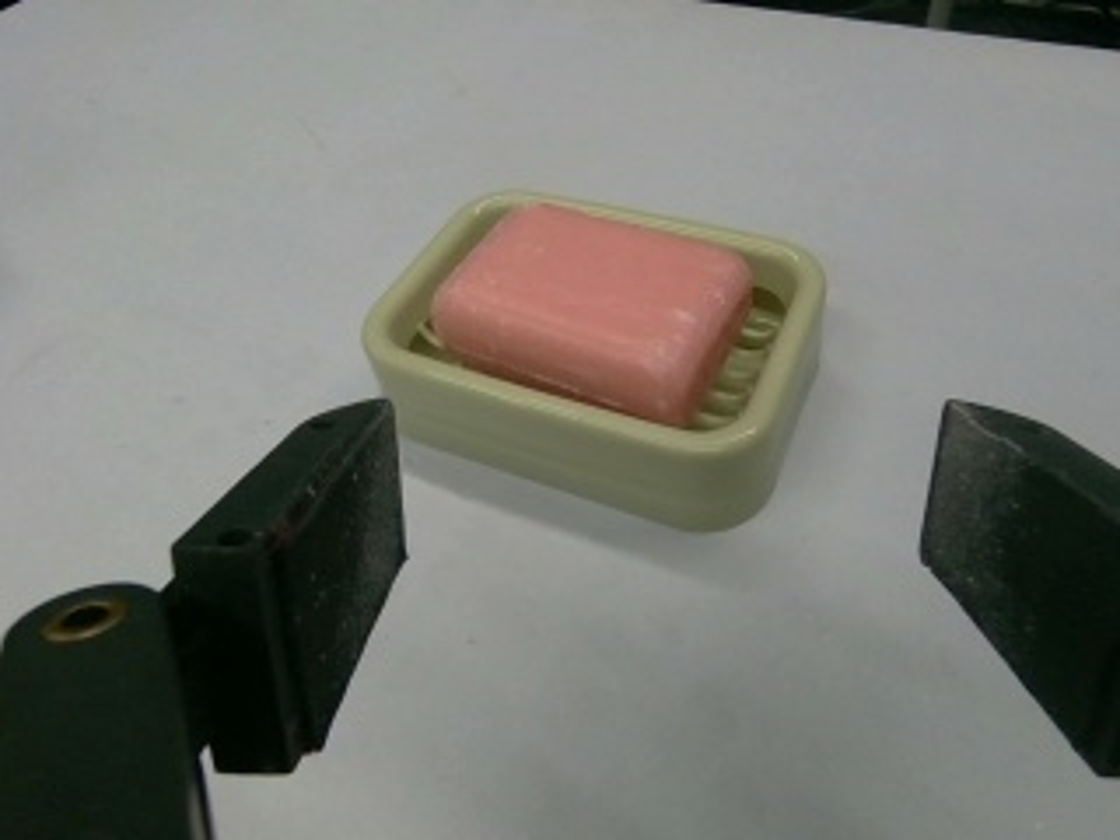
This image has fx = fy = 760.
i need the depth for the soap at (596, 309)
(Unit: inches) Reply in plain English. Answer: The distance from the camera to the soap at (596, 309) is 7.7 inches.
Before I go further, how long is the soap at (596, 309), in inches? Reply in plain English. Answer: Taking its longest dimension, the soap at (596, 309) measures about 3.1 inches.
